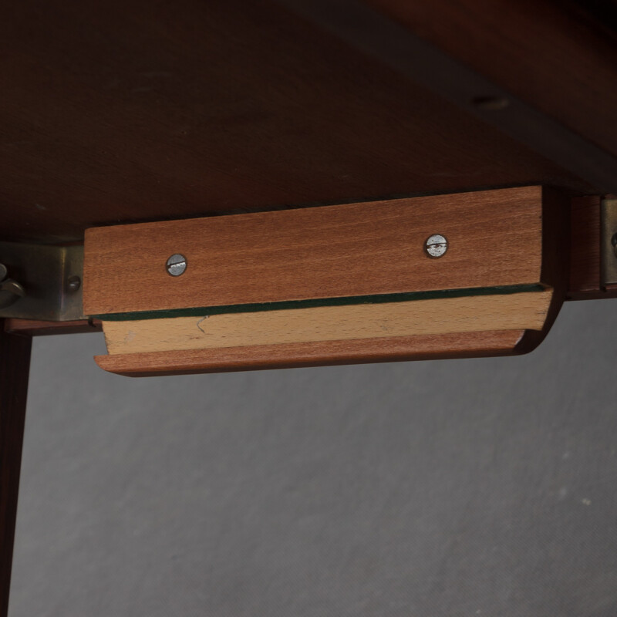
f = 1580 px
| the green felt strip at pixel (318, 302) tip-to-tip length | 6 in. |
| camera range to the wooden rail block at pixel (331, 283) | 22 in. |
